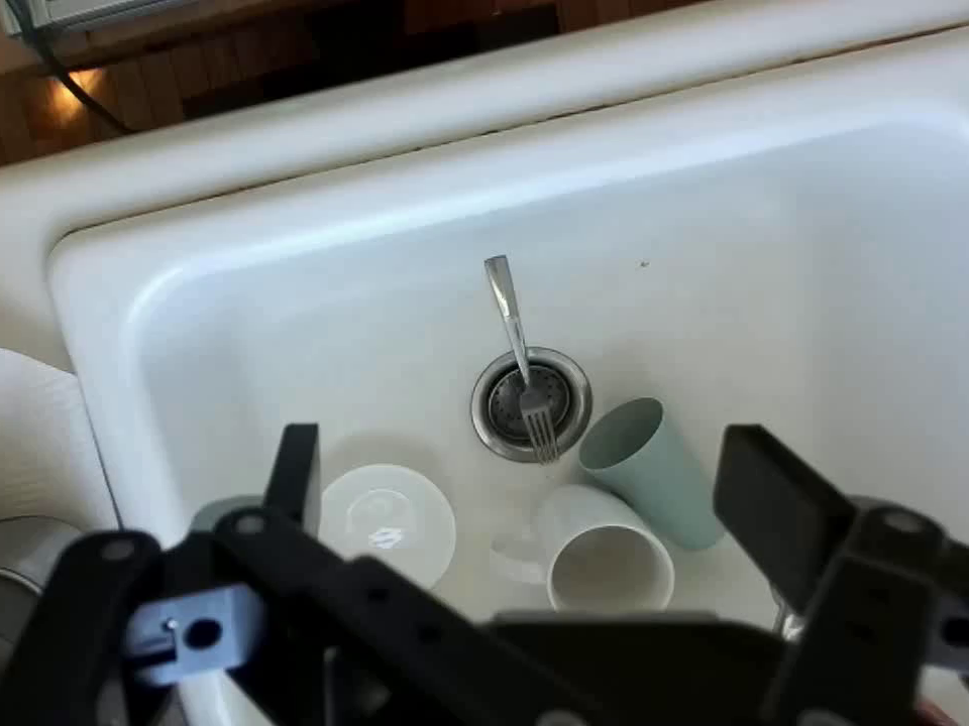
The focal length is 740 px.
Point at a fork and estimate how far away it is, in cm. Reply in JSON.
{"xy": [535, 409], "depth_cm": 70.5}
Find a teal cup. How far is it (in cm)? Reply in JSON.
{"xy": [634, 455], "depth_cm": 63.3}
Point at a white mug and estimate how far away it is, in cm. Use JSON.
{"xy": [589, 553], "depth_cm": 67.2}
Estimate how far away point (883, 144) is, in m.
0.525
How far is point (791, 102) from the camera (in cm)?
45.6
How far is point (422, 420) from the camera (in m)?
0.704
